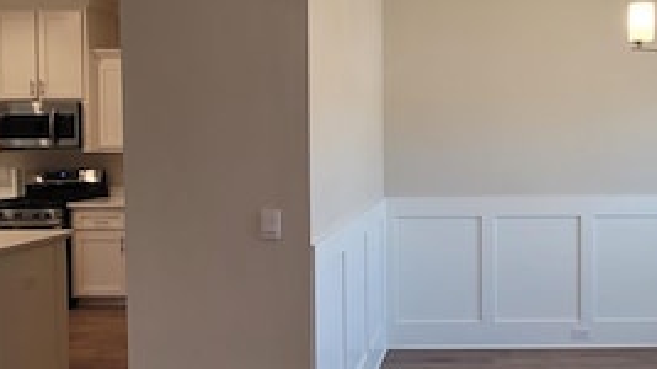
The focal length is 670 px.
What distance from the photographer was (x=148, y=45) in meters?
2.84

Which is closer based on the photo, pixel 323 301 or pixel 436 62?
pixel 323 301

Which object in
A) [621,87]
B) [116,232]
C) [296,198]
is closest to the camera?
[296,198]

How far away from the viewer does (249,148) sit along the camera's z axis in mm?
2785

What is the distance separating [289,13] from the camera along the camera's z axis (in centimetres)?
270

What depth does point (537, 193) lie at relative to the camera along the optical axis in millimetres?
4273

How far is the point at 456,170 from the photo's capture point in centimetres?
439

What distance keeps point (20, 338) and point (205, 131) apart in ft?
7.00

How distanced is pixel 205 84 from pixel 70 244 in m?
3.97

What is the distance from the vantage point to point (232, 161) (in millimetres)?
2803

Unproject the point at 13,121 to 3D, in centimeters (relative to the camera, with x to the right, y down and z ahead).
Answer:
(-259, -57, 649)

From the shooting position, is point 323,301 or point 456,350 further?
point 456,350

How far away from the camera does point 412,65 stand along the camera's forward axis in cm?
438

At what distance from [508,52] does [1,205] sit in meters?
4.47

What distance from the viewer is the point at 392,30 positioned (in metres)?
4.38

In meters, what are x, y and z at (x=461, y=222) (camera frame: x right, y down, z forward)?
(0.90, 0.25, 4.40)

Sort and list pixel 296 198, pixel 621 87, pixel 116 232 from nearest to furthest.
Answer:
pixel 296 198, pixel 621 87, pixel 116 232

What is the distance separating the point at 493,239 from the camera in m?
4.35

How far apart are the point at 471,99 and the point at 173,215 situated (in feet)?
7.27

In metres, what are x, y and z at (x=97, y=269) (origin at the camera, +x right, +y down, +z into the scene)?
(-1.83, 0.69, 6.24)

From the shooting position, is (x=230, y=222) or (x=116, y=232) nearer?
(x=230, y=222)

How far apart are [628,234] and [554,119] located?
0.92 metres

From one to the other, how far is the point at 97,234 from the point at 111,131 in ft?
2.98
